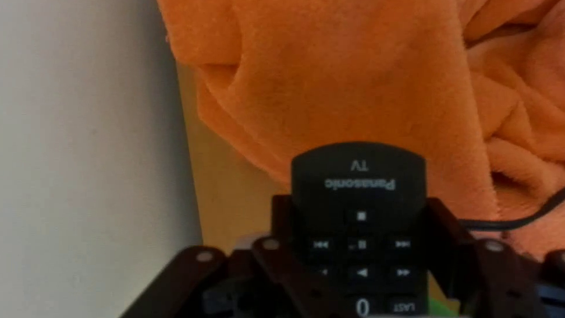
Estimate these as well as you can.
Check if the point at (428, 271) is closer to camera than the point at (564, 13).
1. Yes
2. No
=> 1
If I'm looking through this camera, how far away is the point at (481, 144)?
1. 84 millimetres
2. 182 millimetres
3. 395 millimetres
4. 39 millimetres
=> 2
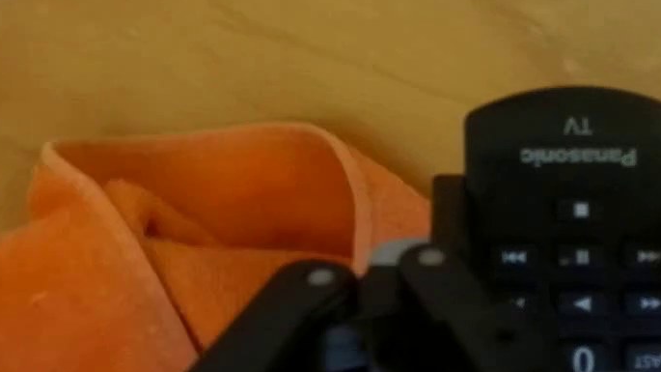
Check if the point at (479, 36) is closer to camera than the point at (485, 176).
1. No
2. Yes
=> 1
If I'm looking through this camera, how far away is the point at (589, 322)?
1. 522 millimetres
2. 148 millimetres
3. 278 millimetres
=> 2
